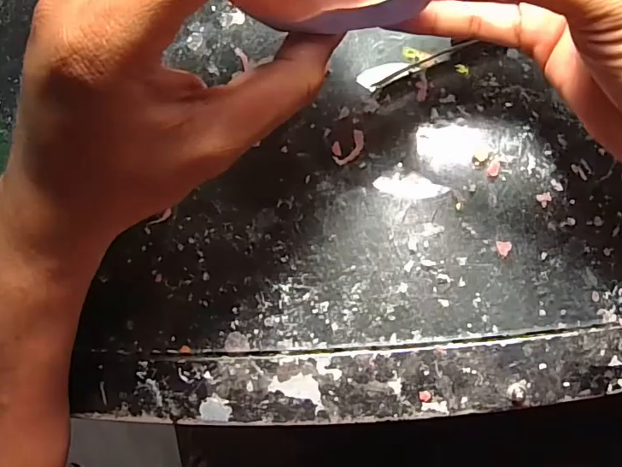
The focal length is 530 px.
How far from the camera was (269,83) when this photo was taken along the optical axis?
15.9cm

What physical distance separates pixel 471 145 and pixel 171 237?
0.150 m

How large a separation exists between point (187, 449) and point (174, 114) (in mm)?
439

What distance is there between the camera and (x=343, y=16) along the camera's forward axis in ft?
0.506

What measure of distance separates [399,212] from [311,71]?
0.306 ft

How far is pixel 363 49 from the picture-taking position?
251 millimetres

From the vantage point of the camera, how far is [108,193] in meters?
0.157

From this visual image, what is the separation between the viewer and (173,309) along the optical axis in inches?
9.71

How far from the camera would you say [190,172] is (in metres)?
0.164

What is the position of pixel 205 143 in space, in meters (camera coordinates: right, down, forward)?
(-0.032, -0.027, 0.154)

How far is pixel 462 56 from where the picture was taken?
0.794 ft

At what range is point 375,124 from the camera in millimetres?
244

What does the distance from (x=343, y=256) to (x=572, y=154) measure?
0.390ft

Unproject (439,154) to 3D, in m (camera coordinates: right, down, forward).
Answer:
(0.059, -0.037, 0.237)

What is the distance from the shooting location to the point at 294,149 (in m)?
0.248

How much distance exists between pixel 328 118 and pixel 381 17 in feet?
0.292

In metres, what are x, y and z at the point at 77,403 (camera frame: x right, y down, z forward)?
(-0.126, 0.088, 0.249)

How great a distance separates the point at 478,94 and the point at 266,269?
13.0 centimetres
